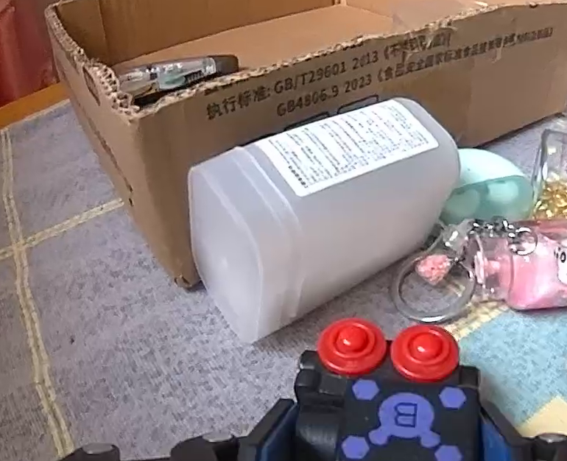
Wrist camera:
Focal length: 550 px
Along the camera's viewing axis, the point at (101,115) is 8 inches out.
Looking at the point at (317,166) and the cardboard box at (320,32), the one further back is the cardboard box at (320,32).
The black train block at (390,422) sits 5 inches from the camera.
